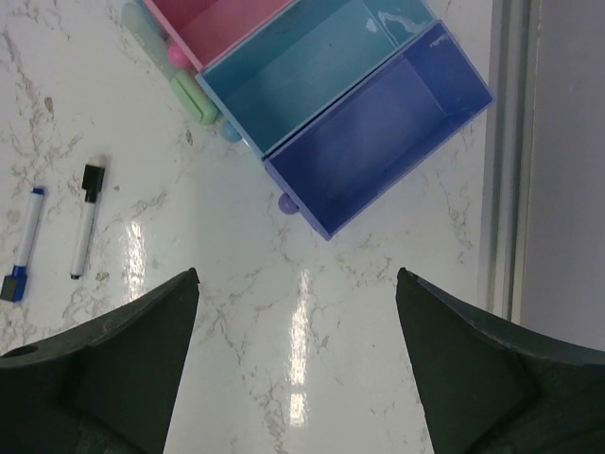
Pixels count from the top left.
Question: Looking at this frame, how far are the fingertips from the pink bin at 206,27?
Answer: Around 28.3 centimetres

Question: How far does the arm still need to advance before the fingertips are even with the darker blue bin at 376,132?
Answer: Around 20.7 centimetres

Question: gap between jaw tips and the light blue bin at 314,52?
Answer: Around 26.0 centimetres

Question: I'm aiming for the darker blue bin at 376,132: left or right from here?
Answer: Right

